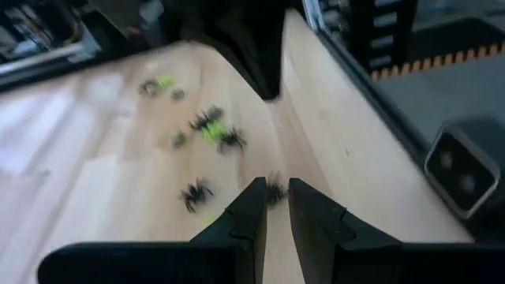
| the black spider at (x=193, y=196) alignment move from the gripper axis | left by 0.063 m and down by 0.061 m |
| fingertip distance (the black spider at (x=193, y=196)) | 0.128 m |
